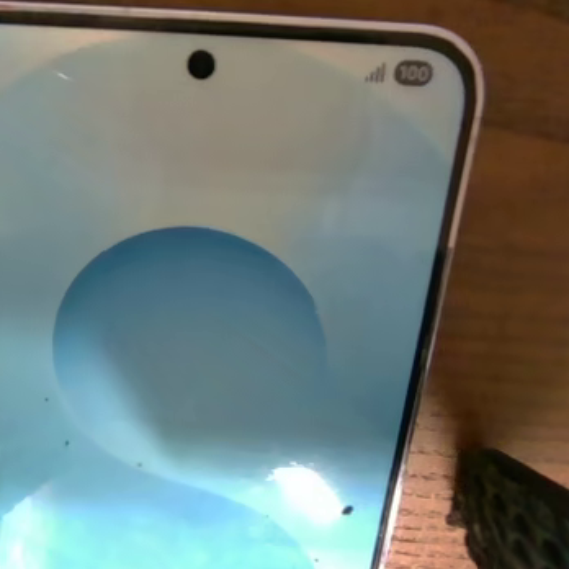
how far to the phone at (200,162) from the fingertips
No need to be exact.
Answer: 2 inches in a straight line.
